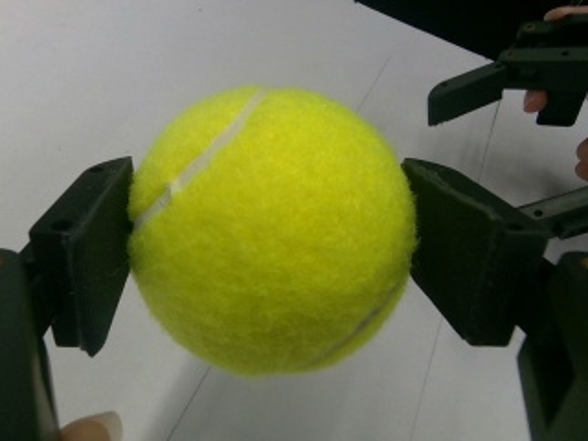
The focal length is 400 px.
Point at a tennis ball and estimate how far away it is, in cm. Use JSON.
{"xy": [272, 226], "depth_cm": 7.9}
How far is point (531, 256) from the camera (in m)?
0.07
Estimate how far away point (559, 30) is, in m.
0.21
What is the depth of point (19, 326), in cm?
6.0
